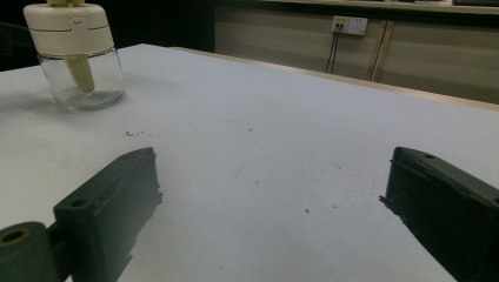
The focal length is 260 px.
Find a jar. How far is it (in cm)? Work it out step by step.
Location: (78, 59)
Edge pixels: (40, 64), (112, 41)
Apparent size = √((112 - 40)² + (64 - 41)²) = 76 px
True size ≈ 8.2 cm
Distance from the camera = focal length × true size / apparent size = 260 × 8.2 / 76 = 28.1 cm
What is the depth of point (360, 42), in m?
1.362
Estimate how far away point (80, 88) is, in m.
0.298
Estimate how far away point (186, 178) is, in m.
0.212
